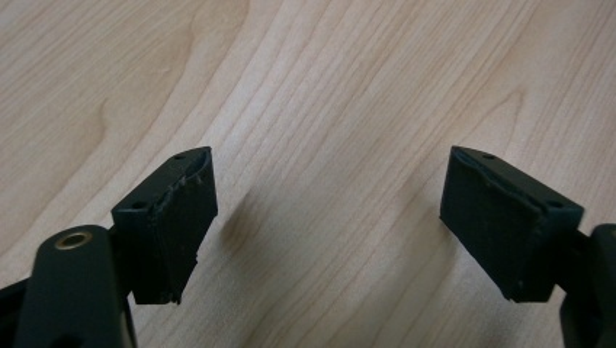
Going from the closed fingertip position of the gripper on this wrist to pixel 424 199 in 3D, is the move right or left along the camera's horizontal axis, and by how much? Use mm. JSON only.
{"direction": "right", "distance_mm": 30}

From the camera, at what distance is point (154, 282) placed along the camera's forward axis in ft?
0.22

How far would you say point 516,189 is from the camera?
70 mm

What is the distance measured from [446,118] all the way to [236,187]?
8.2 cm

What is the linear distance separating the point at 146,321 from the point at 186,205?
50mm

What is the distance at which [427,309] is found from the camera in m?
0.10

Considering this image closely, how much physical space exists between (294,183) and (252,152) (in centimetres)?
2.0

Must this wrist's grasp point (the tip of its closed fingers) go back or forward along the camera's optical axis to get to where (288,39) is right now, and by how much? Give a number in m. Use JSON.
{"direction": "forward", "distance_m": 0.023}

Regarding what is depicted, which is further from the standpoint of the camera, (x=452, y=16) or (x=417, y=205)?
(x=452, y=16)

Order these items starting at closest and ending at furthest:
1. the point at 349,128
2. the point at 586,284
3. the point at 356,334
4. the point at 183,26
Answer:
the point at 586,284, the point at 356,334, the point at 349,128, the point at 183,26

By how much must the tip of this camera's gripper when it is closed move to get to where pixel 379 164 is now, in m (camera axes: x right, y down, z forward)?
(0.016, -0.005, 0.001)

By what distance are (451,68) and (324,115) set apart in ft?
0.18

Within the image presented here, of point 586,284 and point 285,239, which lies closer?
point 586,284

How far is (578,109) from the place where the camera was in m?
0.12

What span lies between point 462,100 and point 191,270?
0.362 feet

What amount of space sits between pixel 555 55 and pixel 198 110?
0.471ft

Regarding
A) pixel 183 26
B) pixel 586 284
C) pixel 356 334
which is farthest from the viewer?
pixel 183 26

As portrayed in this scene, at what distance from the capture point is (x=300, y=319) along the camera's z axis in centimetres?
9.6

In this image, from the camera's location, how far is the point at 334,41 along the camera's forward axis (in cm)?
13.3

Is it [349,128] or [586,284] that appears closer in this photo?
[586,284]

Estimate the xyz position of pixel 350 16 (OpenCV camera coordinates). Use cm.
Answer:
(1.9, -6.9, 13.7)

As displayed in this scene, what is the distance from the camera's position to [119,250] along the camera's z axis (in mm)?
65

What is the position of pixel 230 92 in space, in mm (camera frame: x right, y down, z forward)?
(-31, -33, 126)

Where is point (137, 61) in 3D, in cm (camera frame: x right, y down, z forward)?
(-7.3, -4.8, 13.4)

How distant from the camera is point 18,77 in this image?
0.14 m

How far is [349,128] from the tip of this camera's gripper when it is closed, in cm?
2.1

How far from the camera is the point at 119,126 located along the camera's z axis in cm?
12.4
